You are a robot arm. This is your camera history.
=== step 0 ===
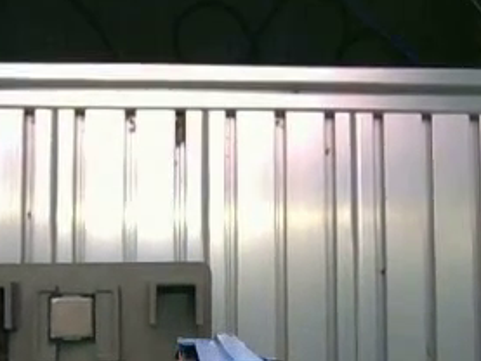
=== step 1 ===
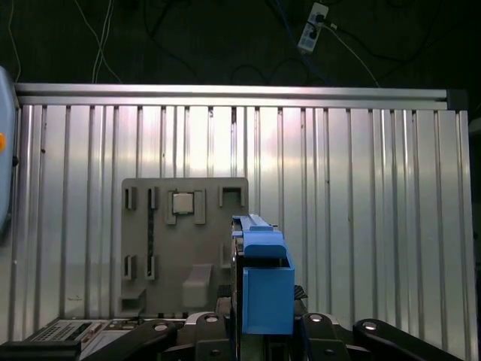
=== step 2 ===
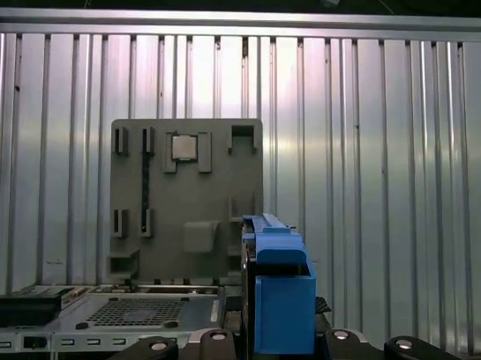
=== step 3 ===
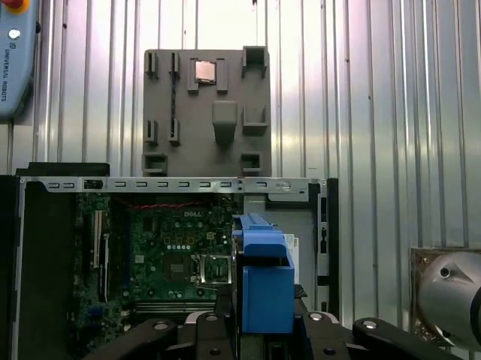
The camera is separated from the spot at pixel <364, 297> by 19 inches.
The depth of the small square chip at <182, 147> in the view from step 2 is 19 inches.
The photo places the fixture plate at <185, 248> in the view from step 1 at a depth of 19 inches.
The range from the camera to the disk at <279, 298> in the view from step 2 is 5 inches.
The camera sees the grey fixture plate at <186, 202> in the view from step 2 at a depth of 19 inches.
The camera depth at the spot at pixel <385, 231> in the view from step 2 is 19 inches.
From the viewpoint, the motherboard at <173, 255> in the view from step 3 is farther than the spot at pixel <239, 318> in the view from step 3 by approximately 13 inches.
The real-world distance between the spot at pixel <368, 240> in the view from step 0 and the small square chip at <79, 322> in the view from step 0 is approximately 9 inches.
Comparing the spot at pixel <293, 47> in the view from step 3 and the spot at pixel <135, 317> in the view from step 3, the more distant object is the spot at pixel <293, 47> in the view from step 3.
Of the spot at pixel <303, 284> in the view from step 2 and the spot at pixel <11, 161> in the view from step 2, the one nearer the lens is the spot at pixel <303, 284> in the view from step 2.
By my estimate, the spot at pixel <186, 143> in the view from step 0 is 22 inches from the camera.
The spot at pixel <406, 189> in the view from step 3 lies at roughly 20 inches from the camera.
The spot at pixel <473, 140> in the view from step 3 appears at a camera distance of 20 inches.
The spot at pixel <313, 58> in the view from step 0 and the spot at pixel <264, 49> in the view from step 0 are 4 inches apart.
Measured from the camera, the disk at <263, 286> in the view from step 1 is 4 inches away.
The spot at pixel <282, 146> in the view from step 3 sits 20 inches from the camera.
